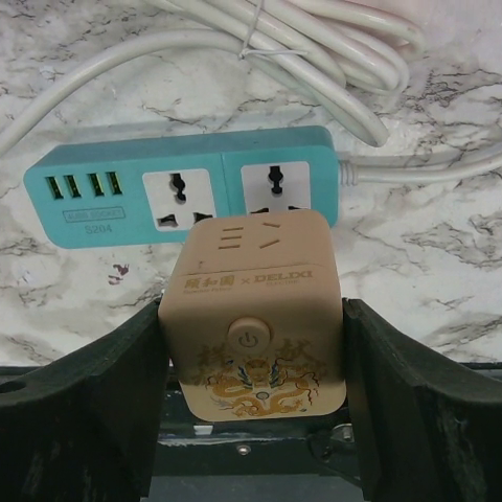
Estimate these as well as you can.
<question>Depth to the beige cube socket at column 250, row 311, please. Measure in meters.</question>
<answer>0.118</answer>
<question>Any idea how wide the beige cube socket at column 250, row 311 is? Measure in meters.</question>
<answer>0.053</answer>
